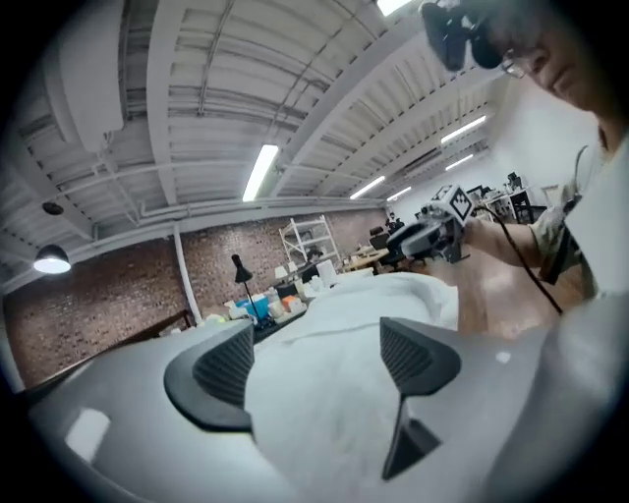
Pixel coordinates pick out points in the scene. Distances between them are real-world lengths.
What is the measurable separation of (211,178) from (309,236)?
265.0cm

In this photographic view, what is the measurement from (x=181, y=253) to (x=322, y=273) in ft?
8.437

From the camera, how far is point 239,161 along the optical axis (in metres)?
1.712

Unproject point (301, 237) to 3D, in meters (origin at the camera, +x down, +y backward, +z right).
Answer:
(-0.287, -3.894, -0.459)

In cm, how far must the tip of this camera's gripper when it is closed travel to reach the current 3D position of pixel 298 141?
253.2

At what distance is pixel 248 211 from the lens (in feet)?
10.343

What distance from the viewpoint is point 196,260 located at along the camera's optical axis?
7.494ft

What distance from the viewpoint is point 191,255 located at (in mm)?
2250

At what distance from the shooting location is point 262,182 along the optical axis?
295.3 centimetres

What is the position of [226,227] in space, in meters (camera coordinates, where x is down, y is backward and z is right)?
(-0.432, -2.799, -1.920)

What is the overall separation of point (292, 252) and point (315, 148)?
7.640ft

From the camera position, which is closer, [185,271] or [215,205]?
[185,271]

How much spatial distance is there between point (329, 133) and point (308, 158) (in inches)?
27.26

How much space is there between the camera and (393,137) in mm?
2442

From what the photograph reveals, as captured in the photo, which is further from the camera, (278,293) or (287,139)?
(287,139)

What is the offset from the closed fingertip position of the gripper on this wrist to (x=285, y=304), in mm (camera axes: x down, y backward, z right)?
(336, -872, -238)

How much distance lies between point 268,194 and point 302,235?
1406 millimetres

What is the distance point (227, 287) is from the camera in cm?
250.0

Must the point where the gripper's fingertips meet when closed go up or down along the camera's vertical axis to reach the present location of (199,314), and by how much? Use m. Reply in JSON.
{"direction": "down", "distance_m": 1.070}

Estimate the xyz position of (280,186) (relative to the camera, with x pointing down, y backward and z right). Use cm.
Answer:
(-122.7, -276.5, -75.1)

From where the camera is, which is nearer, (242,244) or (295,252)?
(242,244)

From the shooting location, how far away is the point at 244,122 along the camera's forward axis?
1.465m

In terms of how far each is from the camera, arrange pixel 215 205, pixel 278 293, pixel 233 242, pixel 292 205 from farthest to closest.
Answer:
1. pixel 292 205
2. pixel 233 242
3. pixel 215 205
4. pixel 278 293

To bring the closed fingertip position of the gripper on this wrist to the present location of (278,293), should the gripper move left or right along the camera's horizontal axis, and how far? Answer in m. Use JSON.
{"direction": "left", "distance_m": 0.366}

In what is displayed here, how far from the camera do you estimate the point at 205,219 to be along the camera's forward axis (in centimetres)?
254.1

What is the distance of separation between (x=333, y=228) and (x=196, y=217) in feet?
12.106

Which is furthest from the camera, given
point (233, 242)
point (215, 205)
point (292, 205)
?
point (292, 205)
